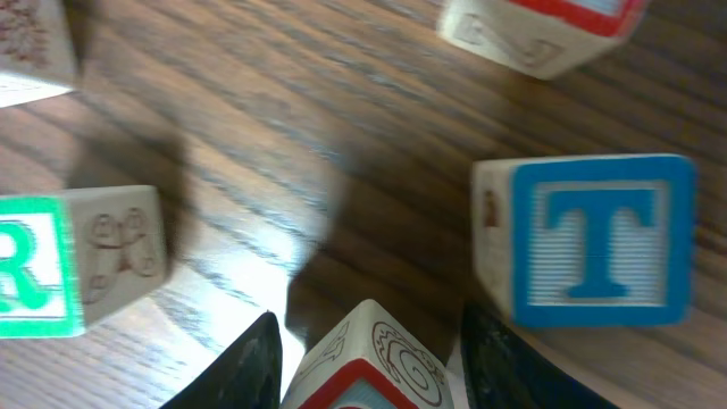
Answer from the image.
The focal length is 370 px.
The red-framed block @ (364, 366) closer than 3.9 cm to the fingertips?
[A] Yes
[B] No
[A]
